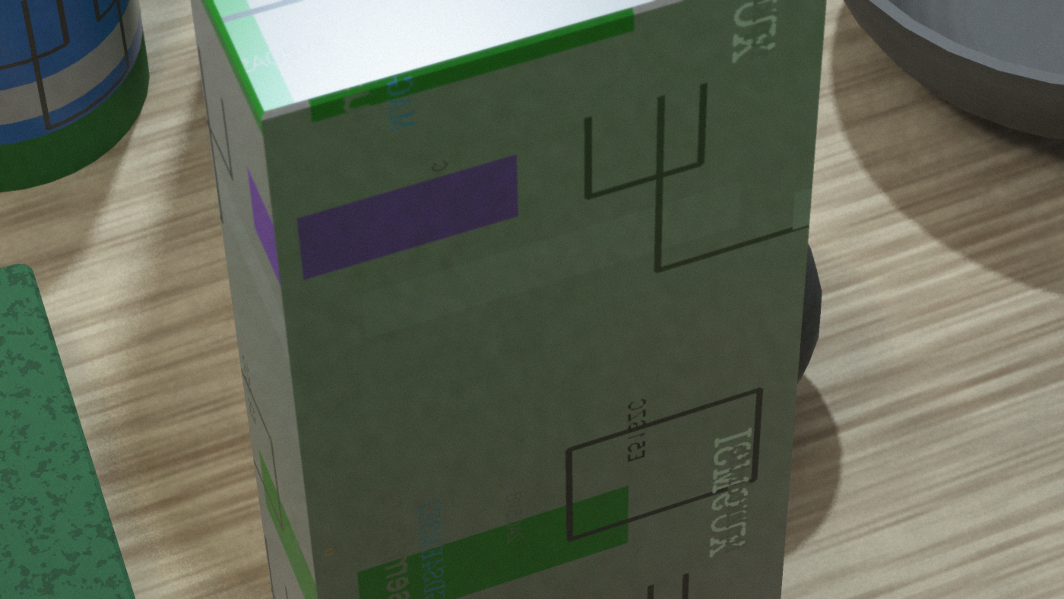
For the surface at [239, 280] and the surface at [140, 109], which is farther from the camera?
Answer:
My answer is the surface at [140, 109].
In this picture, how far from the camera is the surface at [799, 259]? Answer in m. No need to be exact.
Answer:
I'd say 0.50 metres.
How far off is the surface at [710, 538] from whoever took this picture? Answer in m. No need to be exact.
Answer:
0.55 metres.
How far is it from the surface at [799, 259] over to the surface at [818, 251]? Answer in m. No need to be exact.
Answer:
Roughly 0.18 metres.
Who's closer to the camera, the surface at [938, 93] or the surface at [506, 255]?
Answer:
The surface at [506, 255] is closest.
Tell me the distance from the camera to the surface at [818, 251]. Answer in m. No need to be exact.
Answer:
0.67 metres, roughly.
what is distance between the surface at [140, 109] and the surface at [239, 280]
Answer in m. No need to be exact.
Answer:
About 0.21 metres.
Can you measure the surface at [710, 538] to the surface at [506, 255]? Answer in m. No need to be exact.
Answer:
Around 0.10 metres, point to point.
